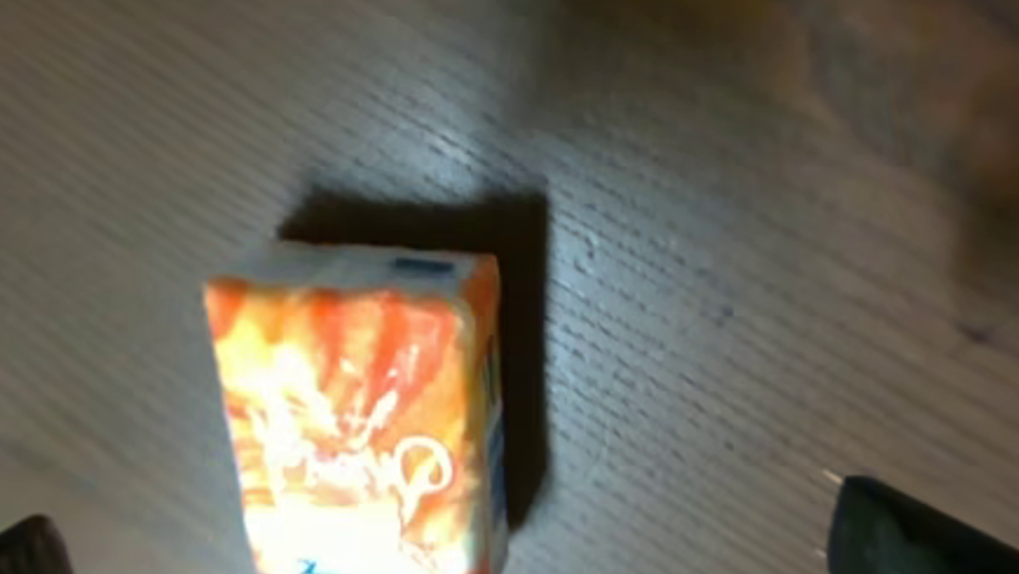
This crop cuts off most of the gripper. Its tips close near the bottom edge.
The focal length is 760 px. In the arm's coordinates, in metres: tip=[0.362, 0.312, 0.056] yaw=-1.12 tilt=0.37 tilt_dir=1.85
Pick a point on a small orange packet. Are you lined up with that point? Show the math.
Small orange packet: at (352, 326)
Where the gripper would land: (541, 358)
Error right in the image ≈ -0.027 m
Error up in the image ≈ 0.013 m
Image right, in the arm's axes = (cos(yaw), sin(yaw)) = (cos(-1.12), sin(-1.12)) = (0.436, -0.900)
Image up, in the arm's axes = (-sin(yaw), cos(yaw)) = (0.900, 0.436)
Move = error right × image right + error up × image up = -0.027 × (0.436, -0.900) + 0.013 × (0.900, 0.436) = (0.000, 0.030) m
Target = tip + move = (0.362, 0.312) + (0.000, 0.030) = (0.362, 0.342) m
Length of the move = √(0.000² + 0.030²) = 0.030 m
Lined up (within 0.02 m)? 0.030 ≥ 0.02, so no
